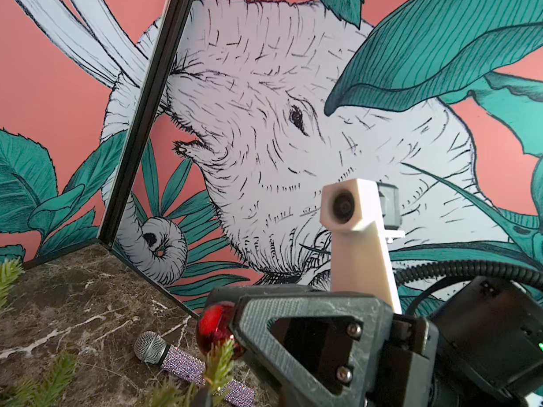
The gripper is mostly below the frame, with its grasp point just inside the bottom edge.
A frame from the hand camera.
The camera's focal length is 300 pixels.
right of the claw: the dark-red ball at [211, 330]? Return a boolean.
False
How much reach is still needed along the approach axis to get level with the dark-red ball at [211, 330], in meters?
0.036
